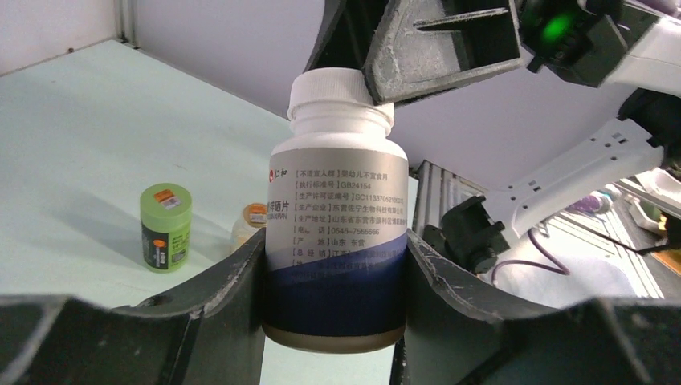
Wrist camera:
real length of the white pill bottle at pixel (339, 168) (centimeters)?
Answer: 9.1 cm
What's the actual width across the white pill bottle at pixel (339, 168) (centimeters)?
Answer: 4.8 cm
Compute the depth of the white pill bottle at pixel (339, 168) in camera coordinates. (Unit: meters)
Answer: 0.108 m
